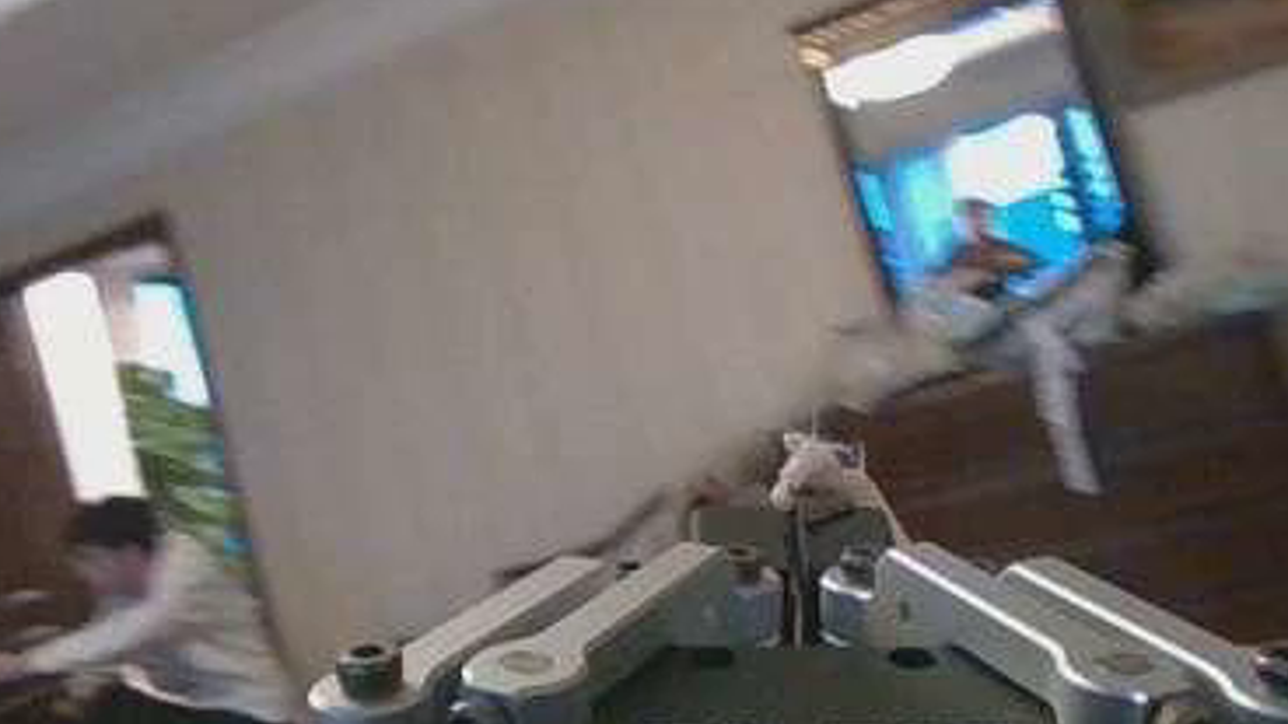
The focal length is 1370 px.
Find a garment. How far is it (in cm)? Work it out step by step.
Location: (187, 641)
Endpoints: (156, 696), (192, 539)
Apparent size = sqrt((192 - 156)^2 + (696 - 539)^2) = 161 px
True size ≈ 41.8 cm
Depth = focal length * true size / apparent size = 1370 * 41.8 / 161 = 355.7 cm
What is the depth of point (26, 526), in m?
4.823
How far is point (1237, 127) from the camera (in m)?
3.406
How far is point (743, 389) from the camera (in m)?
3.917
